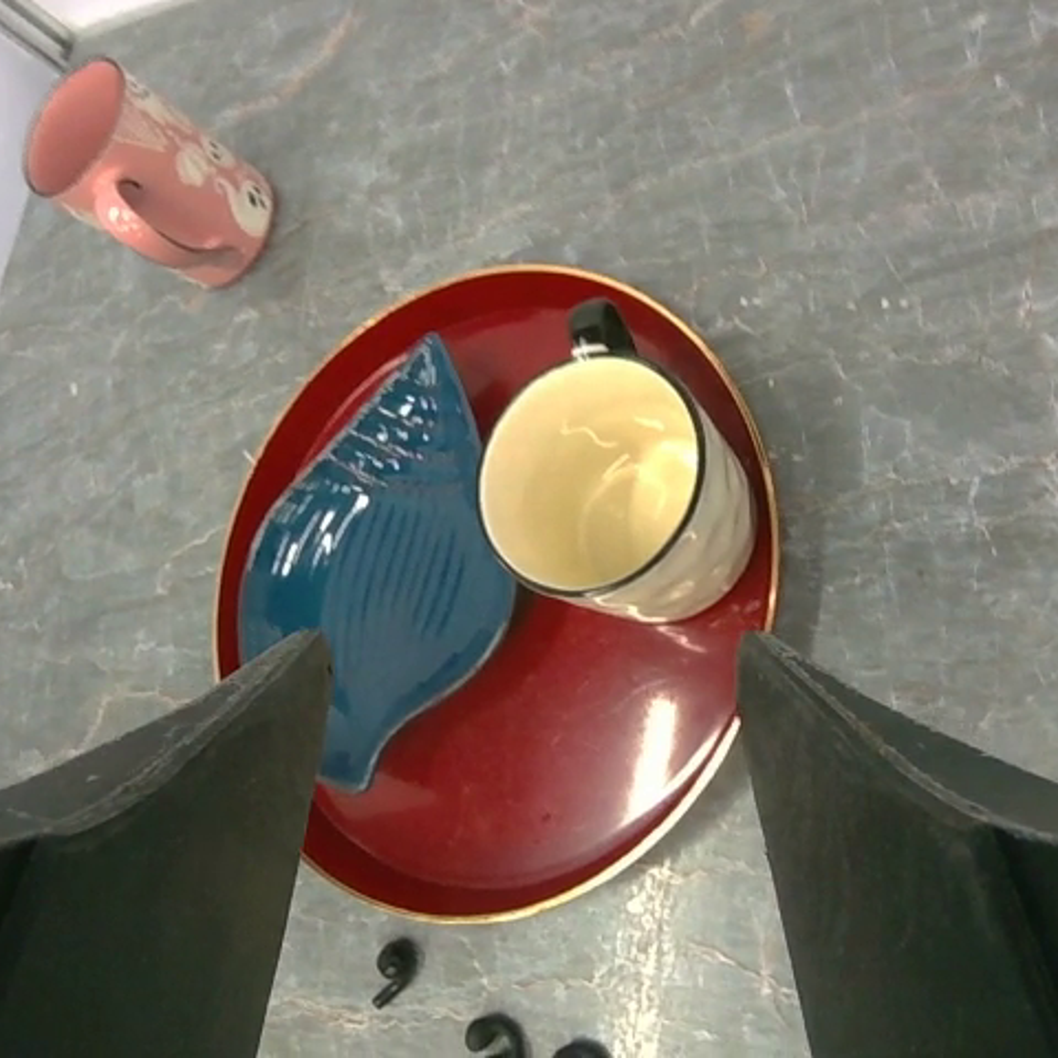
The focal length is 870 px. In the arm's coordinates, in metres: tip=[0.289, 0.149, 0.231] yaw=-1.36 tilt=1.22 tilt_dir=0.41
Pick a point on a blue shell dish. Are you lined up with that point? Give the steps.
Blue shell dish: at (373, 554)
Going straight down, the gripper lands at: (804, 733)
Error right in the image ≈ -0.190 m
Error up in the image ≈ 0.091 m
Image right, in the arm's axes = (cos(yaw), sin(yaw)) = (cos(-1.36), sin(-1.36)) = (0.209, -0.978)
Image up, in the arm's axes = (-sin(yaw), cos(yaw)) = (0.978, 0.209)
Move = error right × image right + error up × image up = -0.190 × (0.209, -0.978) + 0.091 × (0.978, 0.209) = (0.049, 0.205) m
Target = tip + move = (0.289, 0.149) + (0.049, 0.205) = (0.338, 0.354) m
Length of the move = √(0.049² + 0.205²) = 0.211 m
Lined up (within 0.02 m)? 0.211 ≥ 0.02, so no
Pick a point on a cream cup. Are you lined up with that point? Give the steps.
Cream cup: at (613, 488)
Going straight down, the gripper lands at: (804, 733)
Error right in the image ≈ -0.063 m
Error up in the image ≈ 0.101 m
Image right, in the arm's axes = (cos(yaw), sin(yaw)) = (cos(-1.36), sin(-1.36)) = (0.209, -0.978)
Image up, in the arm's axes = (-sin(yaw), cos(yaw)) = (0.978, 0.209)
Move = error right × image right + error up × image up = -0.063 × (0.209, -0.978) + 0.101 × (0.978, 0.209) = (0.086, 0.083) m
Target = tip + move = (0.289, 0.149) + (0.086, 0.083) = (0.375, 0.232) m
Length of the move = √(0.086² + 0.083²) = 0.120 m
Lined up (within 0.02 m)? 0.120 ≥ 0.02, so no
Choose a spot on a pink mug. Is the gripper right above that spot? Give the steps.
Pink mug: at (139, 166)
Going straight down, the gripper lands at: (804, 733)
Error right in the image ≈ -0.305 m
Error up in the image ≈ 0.309 m
Image right, in the arm's axes = (cos(yaw), sin(yaw)) = (cos(-1.36), sin(-1.36)) = (0.209, -0.978)
Image up, in the arm's axes = (-sin(yaw), cos(yaw)) = (0.978, 0.209)
Move = error right × image right + error up × image up = -0.305 × (0.209, -0.978) + 0.309 × (0.978, 0.209) = (0.238, 0.363) m
Target = tip + move = (0.289, 0.149) + (0.238, 0.363) = (0.527, 0.512) m
Length of the move = √(0.238² + 0.363²) = 0.434 m
Lined up (within 0.02 m)? 0.434 ≥ 0.02, so no
